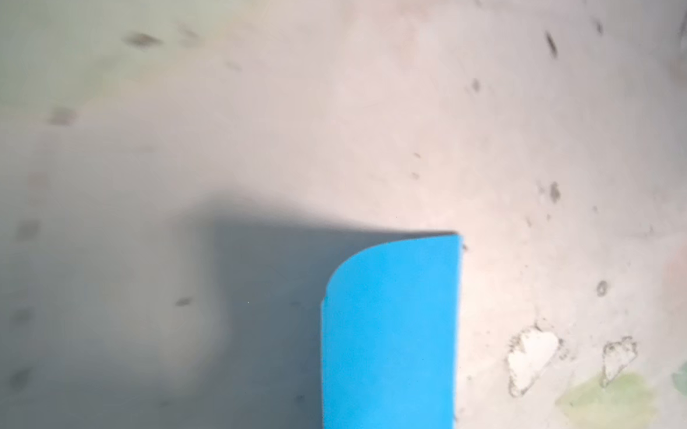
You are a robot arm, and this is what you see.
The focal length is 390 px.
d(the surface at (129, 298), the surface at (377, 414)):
6.5 cm.
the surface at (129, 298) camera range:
8.3 cm.
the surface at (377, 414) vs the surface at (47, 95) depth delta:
2.2 cm.
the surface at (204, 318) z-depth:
8.8 cm.
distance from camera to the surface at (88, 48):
7.6 cm.
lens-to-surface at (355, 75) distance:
9.2 cm.
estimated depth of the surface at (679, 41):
11.9 cm.
